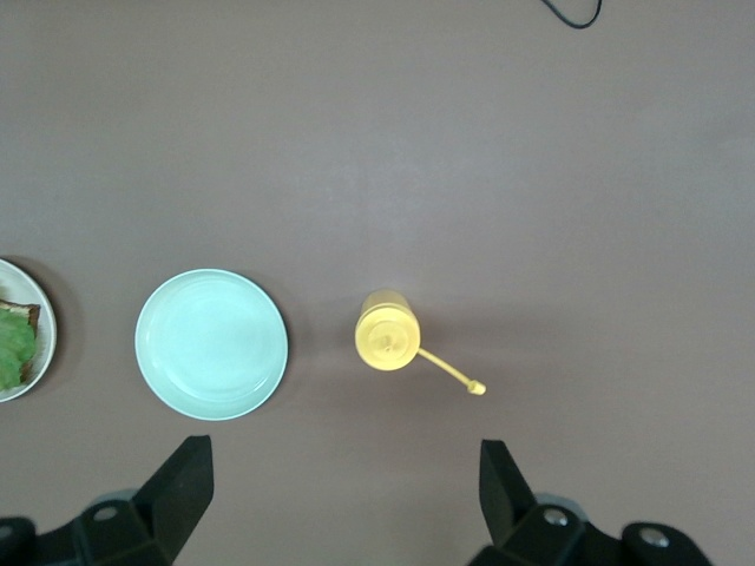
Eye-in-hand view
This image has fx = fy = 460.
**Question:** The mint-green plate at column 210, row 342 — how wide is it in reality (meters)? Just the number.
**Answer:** 0.198

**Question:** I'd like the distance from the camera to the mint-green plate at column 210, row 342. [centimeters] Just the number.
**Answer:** 60.0

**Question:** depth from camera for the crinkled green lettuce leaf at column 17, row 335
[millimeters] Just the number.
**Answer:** 590

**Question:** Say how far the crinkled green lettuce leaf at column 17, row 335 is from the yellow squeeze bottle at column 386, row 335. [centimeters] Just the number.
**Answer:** 50.7

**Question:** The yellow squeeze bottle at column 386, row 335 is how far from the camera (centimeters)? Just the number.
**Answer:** 42.7

